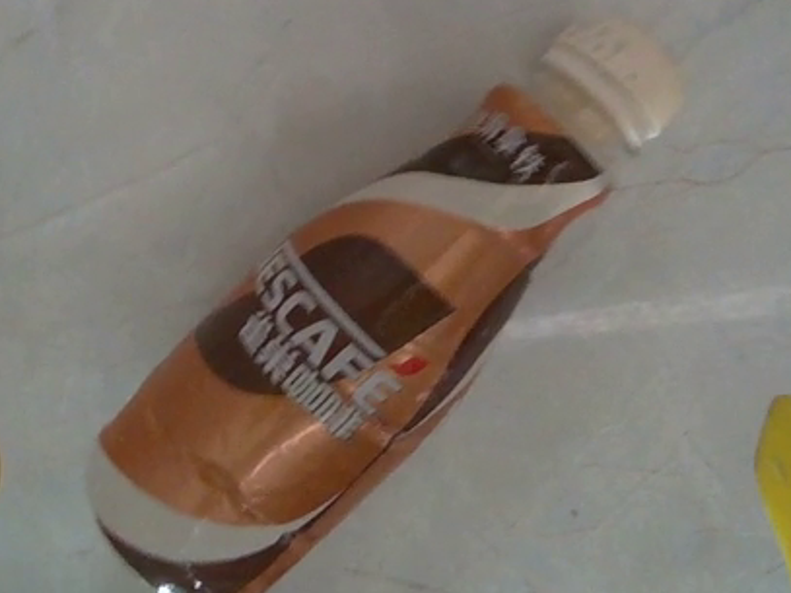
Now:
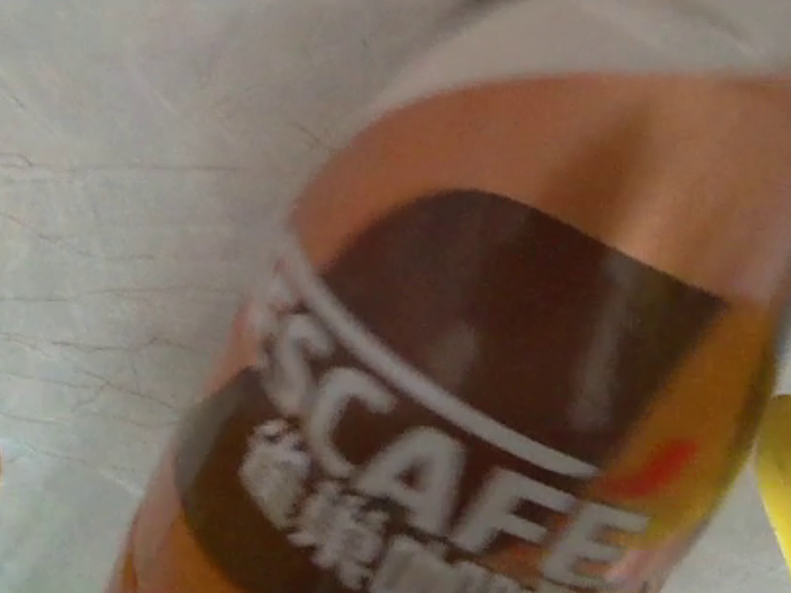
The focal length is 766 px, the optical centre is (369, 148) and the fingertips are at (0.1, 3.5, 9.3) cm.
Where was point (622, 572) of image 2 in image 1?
[385, 409]
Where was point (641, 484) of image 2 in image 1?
[401, 370]
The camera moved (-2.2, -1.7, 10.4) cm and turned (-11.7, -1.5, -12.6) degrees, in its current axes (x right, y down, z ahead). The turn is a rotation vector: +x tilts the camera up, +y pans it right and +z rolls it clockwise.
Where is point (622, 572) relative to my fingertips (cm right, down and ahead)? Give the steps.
In image 1: (385, 409)
Lens distortion: small
Without the rotation = (385, 409) rotated by (11.7, 1.5, 12.6) degrees = (366, 244)
Parallax in y = 244 - 572 = -328 px
Pixels from centre = 244 - 148 = 96 px
Depth = (focal length * move down - pixels from centre * move ahead) / parallax = (766 * (-1.7) - 96 * 10.4) / (-328) = (-1302.2 - 998.4) / (-328) = -2300.6 / (-328) = 7.0 cm
Right of the camera = (x - centre x) * depth / focal length = (622 - 369) * 7.0 / 766 = 2.3 cm
Down from the camera = (y - centre y) * depth / focal length = (572 - 148) * 7.0 / 766 = 3.9 cm
Offset = (right, down, depth) - fingertips = (2.3, 3.9, 7.0) - (0.1, 3.5, 9.3) = (2.2, 0.4, -2.3) cm
Is that point where the fingertips would close? maybe
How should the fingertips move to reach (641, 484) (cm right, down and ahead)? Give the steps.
In image 1: (401, 370)
Lens distortion: small
Without the rotation = (401, 370) rotated by (11.7, 1.5, 12.6) degrees = (389, 213)
Parallax in y = 213 - 484 = -271 px
Pixels from centre = 213 - 148 = 65 px
Depth = (focal length * move down - pixels from centre * move ahead) / parallax = (766 * (-1.7) - 65 * 10.4) / (-271) = (-1302.2 - 676) / (-271) = -1978.2 / (-271) = 7.3 cm
Right of the camera = (x - centre x) * depth / focal length = (641 - 369) * 7.3 / 766 = 2.6 cm
Down from the camera = (y - centre y) * depth / focal length = (484 - 148) * 7.3 / 766 = 3.2 cm
Offset = (right, down, depth) - fingertips = (2.6, 3.2, 7.3) - (0.1, 3.5, 9.3) = (2.5, -0.3, -2.0) cm
Is that point where the fingertips would close? maybe
